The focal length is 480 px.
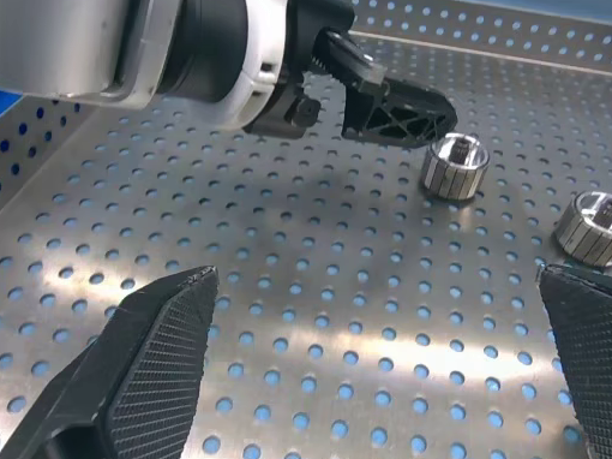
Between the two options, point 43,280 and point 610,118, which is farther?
point 610,118

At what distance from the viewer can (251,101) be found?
17.6 cm

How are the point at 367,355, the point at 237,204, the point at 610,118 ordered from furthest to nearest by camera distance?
the point at 610,118 > the point at 237,204 > the point at 367,355

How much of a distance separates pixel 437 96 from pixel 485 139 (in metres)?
0.135

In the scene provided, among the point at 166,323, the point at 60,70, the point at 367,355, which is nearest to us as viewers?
the point at 166,323

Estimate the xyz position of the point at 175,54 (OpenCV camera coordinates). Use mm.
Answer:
(-43, -58, 158)

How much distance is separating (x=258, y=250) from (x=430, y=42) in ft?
0.921

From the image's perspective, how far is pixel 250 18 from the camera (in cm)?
16.4

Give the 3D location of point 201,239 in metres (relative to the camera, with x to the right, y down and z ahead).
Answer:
(-0.055, 0.005, 0.251)

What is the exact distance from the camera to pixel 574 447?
187mm

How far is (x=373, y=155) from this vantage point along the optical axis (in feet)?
1.021

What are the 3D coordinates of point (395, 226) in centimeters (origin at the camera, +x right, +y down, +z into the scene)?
(5.1, -0.2, 26.7)

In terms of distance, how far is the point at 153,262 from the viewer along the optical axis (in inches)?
9.40

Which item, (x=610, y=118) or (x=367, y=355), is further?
(x=610, y=118)

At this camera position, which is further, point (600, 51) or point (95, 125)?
point (600, 51)

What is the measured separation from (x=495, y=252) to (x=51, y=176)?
0.255m

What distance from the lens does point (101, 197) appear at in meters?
0.268

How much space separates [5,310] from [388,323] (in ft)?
0.565

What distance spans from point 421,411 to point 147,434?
5.98 inches

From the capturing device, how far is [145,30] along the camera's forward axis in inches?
5.55

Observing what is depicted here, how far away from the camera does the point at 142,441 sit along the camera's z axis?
0.068 meters

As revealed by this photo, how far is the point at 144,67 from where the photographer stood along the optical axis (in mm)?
148

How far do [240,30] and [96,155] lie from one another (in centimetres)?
16.7
